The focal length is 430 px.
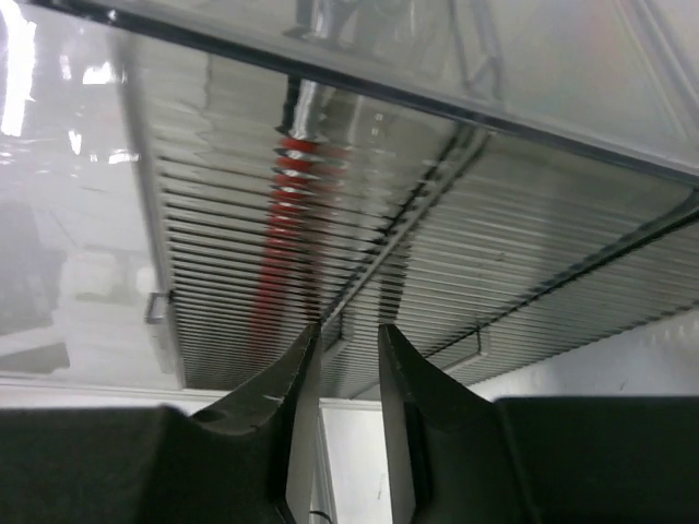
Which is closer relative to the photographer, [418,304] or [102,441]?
[102,441]

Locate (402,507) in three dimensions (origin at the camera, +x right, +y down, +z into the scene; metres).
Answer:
(0.009, 0.047, 0.082)

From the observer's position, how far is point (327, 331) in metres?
0.15

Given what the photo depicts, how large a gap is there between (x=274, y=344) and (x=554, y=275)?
10.1 cm

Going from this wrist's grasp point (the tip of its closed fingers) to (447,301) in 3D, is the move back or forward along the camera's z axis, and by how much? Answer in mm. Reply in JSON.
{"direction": "back", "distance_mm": 19}

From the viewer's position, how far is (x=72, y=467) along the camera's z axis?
31mm

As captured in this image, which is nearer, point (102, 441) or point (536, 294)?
point (102, 441)

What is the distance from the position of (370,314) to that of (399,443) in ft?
0.18

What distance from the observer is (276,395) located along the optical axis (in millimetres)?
84

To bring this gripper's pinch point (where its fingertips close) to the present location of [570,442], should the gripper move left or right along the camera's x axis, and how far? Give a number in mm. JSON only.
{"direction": "right", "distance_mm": 18}

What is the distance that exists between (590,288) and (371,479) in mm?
305

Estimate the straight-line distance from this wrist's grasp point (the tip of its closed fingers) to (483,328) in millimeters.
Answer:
47

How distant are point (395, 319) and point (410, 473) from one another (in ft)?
0.24

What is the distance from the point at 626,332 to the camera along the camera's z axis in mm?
156

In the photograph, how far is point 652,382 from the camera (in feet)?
0.47

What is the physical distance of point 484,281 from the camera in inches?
4.64

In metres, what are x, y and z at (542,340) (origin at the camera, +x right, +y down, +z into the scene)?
(0.071, 0.028, 0.162)

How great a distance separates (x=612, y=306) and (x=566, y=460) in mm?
121

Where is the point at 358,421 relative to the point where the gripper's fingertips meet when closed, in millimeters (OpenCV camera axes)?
(6, 129, 267)

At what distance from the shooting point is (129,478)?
0.103 ft

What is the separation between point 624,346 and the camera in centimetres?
15.6

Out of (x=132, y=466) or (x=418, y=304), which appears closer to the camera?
(x=132, y=466)

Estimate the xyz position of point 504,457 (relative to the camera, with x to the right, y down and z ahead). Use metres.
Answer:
(0.013, 0.016, 0.036)

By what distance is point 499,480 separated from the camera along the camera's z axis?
0.124 ft

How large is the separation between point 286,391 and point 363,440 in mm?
342

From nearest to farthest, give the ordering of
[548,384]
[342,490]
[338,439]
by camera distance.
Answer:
[548,384], [342,490], [338,439]

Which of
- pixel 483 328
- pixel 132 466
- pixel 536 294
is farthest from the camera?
pixel 483 328
